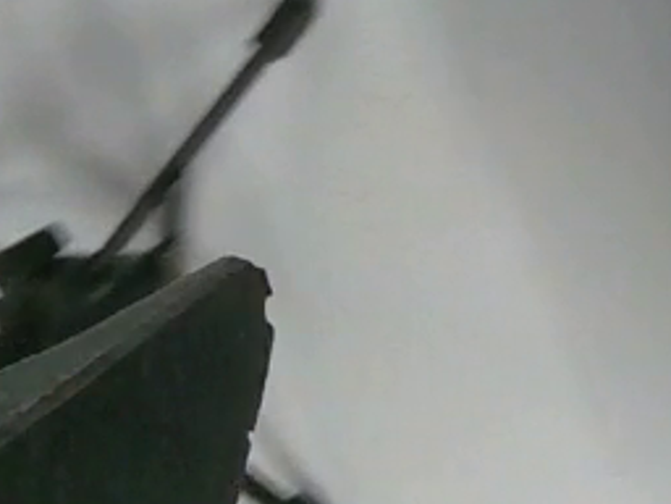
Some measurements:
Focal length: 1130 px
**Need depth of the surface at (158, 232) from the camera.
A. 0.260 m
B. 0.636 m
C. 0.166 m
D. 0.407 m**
D.

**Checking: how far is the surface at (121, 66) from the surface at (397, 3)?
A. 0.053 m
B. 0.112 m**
B.

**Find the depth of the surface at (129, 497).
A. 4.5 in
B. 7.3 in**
A.

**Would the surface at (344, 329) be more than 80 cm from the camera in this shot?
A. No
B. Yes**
A.

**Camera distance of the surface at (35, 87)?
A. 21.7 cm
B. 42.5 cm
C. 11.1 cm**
B.

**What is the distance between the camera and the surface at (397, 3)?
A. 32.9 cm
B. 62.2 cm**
A.

